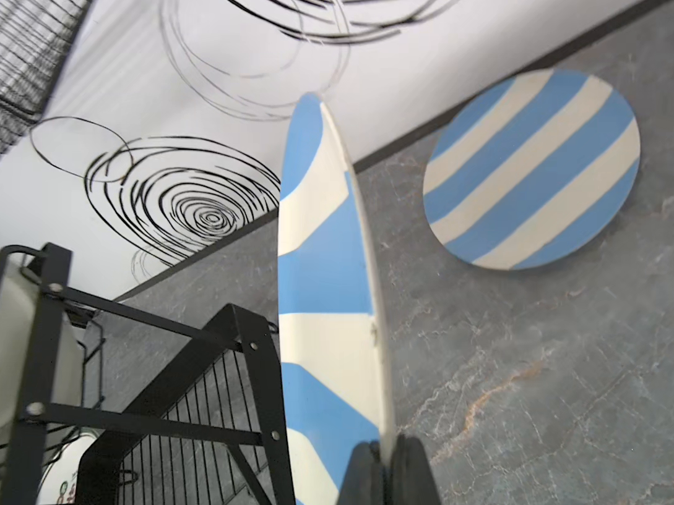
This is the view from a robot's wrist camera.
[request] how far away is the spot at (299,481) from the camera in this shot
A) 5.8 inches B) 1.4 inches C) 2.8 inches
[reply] A
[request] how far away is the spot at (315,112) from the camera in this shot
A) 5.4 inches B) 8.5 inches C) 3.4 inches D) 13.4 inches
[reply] A
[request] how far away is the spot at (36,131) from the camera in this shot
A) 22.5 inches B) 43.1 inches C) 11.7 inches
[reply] A
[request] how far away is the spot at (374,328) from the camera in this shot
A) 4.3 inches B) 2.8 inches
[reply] A
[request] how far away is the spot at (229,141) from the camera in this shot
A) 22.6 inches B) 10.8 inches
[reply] A
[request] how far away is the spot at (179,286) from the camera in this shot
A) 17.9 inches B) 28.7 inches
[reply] B
